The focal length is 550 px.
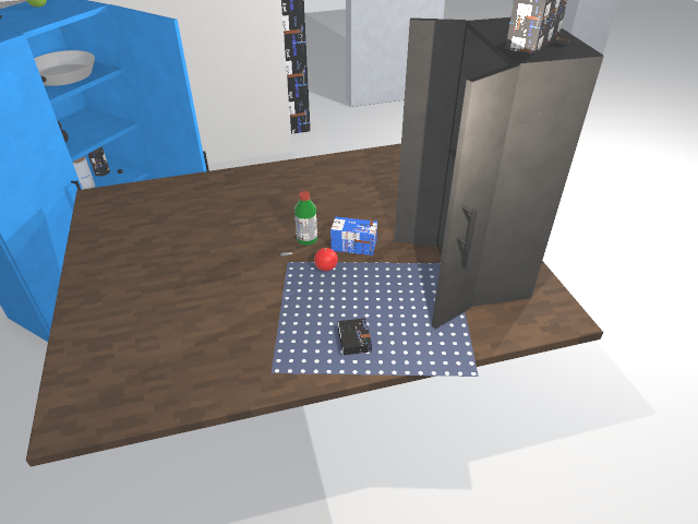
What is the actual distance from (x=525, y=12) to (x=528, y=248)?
0.535 m

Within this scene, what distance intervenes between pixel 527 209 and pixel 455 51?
390mm

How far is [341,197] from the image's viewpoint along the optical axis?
180.6 centimetres

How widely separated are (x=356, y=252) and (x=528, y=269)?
0.475 m

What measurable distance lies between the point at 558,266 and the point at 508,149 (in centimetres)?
148.3

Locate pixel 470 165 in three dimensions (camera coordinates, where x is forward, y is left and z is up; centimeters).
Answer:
(107.9, -23.8, 18.8)

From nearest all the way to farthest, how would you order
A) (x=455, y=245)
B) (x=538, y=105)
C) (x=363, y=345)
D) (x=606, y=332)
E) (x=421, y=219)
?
(x=538, y=105)
(x=455, y=245)
(x=363, y=345)
(x=421, y=219)
(x=606, y=332)

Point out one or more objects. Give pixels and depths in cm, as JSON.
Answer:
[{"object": "bottle", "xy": [305, 219], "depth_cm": 155.5}, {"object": "box", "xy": [354, 336], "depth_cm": 130.5}]

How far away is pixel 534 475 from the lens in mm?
1712

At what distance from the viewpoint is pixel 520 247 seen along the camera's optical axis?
4.317ft

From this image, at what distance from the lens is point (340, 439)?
5.909 feet

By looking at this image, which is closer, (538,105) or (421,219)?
(538,105)

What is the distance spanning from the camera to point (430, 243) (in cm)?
160.6

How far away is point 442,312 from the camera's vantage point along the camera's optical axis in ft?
4.371

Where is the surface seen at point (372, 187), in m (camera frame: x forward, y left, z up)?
(1.851, -0.080, 0.252)

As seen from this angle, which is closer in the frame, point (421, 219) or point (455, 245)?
point (455, 245)

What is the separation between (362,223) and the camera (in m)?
1.570

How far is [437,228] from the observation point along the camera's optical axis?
156.6cm
